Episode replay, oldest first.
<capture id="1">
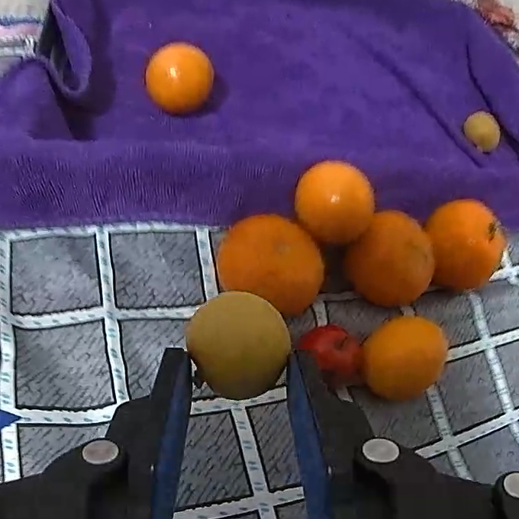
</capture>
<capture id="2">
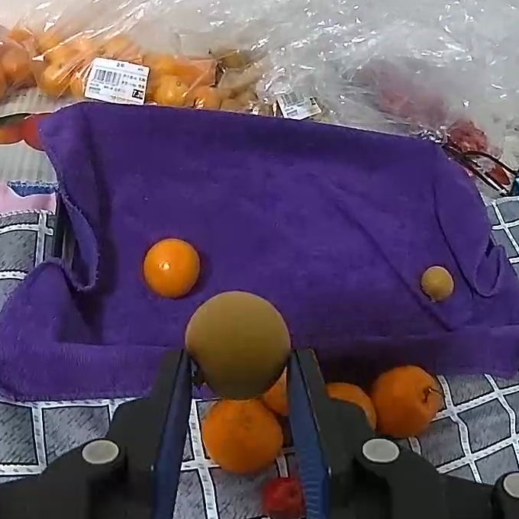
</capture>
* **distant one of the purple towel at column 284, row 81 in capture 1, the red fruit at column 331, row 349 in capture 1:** The purple towel.
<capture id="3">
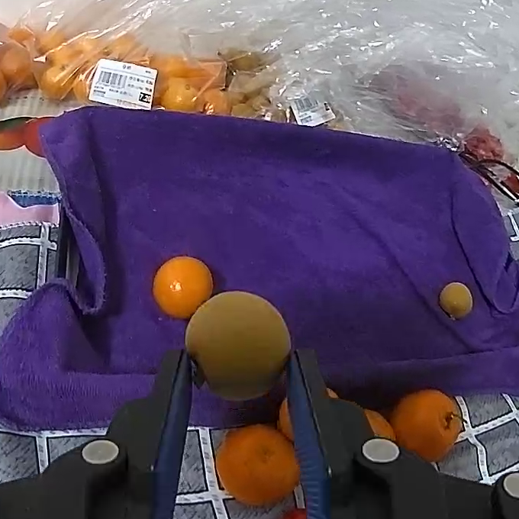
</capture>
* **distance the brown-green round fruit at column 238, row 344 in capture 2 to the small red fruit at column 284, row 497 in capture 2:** 14.0 centimeters.
